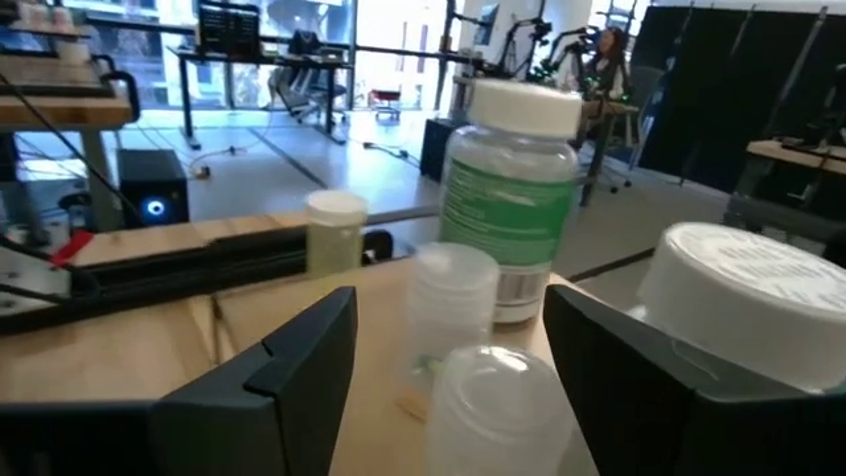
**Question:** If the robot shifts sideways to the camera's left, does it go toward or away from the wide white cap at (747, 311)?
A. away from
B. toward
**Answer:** A. away from

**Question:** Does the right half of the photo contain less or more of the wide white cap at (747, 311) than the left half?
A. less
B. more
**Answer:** B. more

